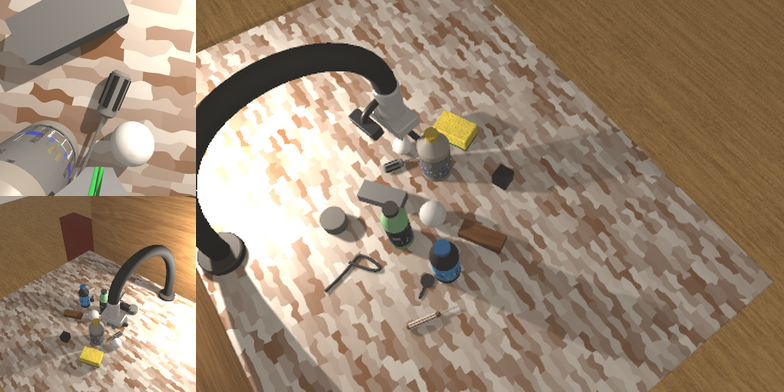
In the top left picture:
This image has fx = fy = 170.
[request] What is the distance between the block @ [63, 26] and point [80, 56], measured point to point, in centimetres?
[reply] 3.6 cm
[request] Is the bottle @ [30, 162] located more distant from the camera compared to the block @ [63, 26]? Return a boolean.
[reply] false
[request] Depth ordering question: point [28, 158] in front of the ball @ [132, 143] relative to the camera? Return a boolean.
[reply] true
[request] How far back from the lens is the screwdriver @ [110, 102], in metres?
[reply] 0.162 m
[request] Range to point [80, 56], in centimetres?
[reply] 17.9 cm
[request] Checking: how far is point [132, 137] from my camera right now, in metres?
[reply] 0.146 m
